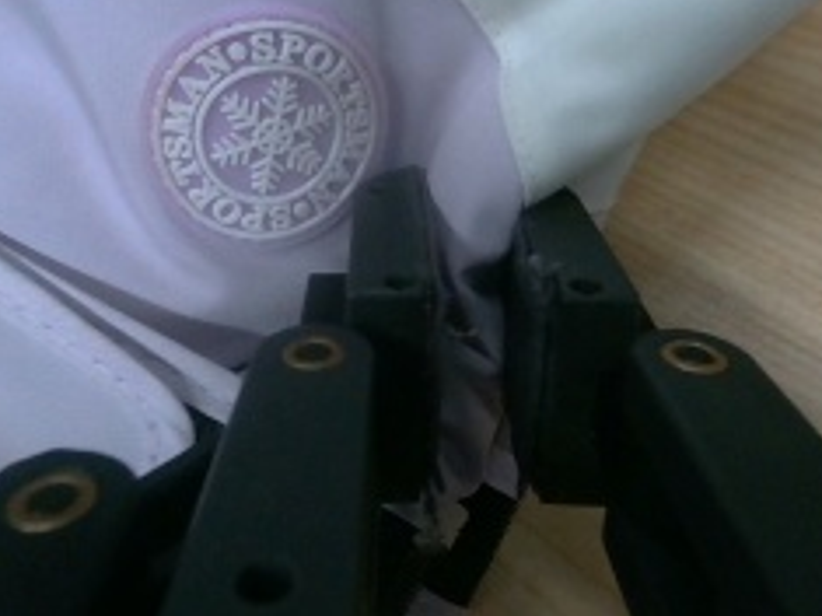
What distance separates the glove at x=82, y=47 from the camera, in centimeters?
9.0 centimeters.
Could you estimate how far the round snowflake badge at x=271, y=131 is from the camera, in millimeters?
92 millimeters.
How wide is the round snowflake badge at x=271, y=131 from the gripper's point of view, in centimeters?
2.6 centimeters.
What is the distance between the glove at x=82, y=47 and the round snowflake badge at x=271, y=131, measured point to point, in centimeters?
2.4 centimeters.
